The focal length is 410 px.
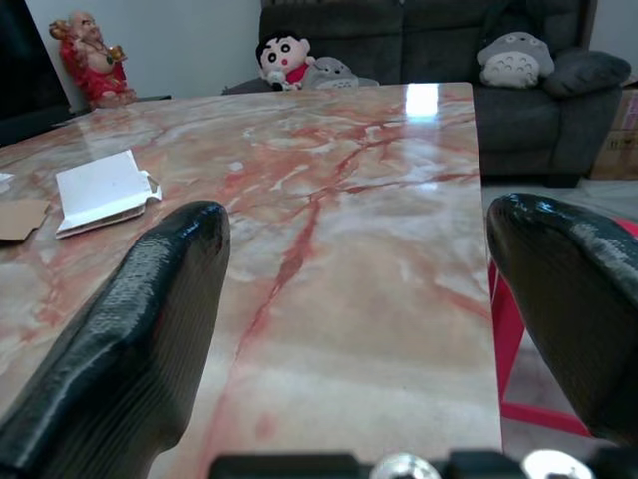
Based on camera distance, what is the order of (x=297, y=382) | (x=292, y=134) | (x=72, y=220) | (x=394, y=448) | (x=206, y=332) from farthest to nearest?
(x=292, y=134)
(x=72, y=220)
(x=297, y=382)
(x=394, y=448)
(x=206, y=332)

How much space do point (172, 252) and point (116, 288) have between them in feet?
0.035

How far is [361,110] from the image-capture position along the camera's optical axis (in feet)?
2.274

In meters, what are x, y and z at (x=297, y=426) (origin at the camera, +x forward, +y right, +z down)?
(0.192, -0.009, 0.091)

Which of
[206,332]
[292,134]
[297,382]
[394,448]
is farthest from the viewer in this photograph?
[292,134]

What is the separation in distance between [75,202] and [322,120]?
0.382 m

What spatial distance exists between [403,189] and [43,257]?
340mm

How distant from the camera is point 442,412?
190 millimetres

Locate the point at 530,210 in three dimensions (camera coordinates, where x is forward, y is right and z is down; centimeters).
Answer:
(8.3, 4.4, -0.5)

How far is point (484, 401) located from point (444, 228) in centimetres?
16.3

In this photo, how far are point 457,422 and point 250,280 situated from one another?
0.167 m

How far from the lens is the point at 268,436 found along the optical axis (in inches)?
7.45

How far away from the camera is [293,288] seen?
0.928 feet

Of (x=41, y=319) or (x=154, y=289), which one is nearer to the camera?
(x=154, y=289)

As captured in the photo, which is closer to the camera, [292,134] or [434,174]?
[434,174]

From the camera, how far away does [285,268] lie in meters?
0.305

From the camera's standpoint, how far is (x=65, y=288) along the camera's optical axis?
31.7cm

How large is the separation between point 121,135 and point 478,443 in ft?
2.532

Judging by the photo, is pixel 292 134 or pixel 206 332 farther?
pixel 292 134

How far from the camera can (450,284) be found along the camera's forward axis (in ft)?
0.885

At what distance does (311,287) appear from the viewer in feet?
0.925

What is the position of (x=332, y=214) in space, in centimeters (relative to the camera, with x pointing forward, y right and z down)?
(37.3, 1.5, -1.9)

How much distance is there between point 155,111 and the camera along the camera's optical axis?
90.9 cm
